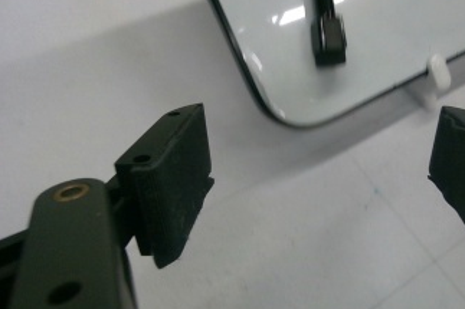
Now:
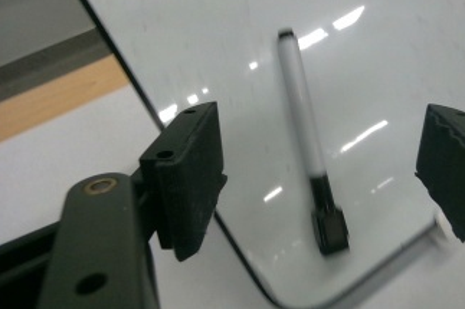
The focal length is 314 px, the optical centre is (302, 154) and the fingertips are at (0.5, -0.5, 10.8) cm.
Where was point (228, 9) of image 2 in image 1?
out of view
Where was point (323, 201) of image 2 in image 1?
[325, 7]
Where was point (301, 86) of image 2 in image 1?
out of view
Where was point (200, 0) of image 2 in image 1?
out of view
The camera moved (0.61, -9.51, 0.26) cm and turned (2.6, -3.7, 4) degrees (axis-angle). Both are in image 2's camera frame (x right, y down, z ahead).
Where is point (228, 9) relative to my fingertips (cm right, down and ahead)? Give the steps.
Match in image 1: out of view, so can't triangulate
Depth by eye: about 15.4 cm
Right of the camera = (x - centre x) * depth / focal length = (228 - 302) * 15.4 / 314 = -3.6 cm
Down from the camera = (y - centre y) * depth / focal length = (9 - 154) * 15.4 / 314 = -7.1 cm
From the fingertips = (right, down, depth) - fingertips = (-3.6, -7.1, 15.4) - (0.5, -0.5, 10.8) = (-4.1, -6.6, 4.6) cm
Between the fingers? no
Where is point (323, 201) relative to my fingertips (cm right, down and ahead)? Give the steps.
Match in image 1: (325, 7)
Lens distortion: small
Without the rotation = (325, 7) rotated by (-2.6, 3.7, -4) degrees = (335, 21)
Disparity in y = 21 - 201 = -180 px
Pixels from centre = 21 - 154 = -133 px
Depth = (focal length * move down - pixels from centre * move ahead) / disparity = (314 * (-9.51) - (-133) * 0.26) / (-180) = (-2986.14 - (-34.58)) / (-180) = -2951.56 / (-180) = 16.4 cm
Right of the camera = (x - centre x) * depth / focal length = (323 - 302) * 16.4 / 314 = 1.1 cm
Down from the camera = (y - centre y) * depth / focal length = (201 - 154) * 16.4 / 314 = 2.5 cm
From the fingertips = (right, down, depth) - fingertips = (1.1, 2.5, 16.4) - (0.5, -0.5, 10.8) = (0.6, 3.0, 5.6) cm
Between the fingers? no
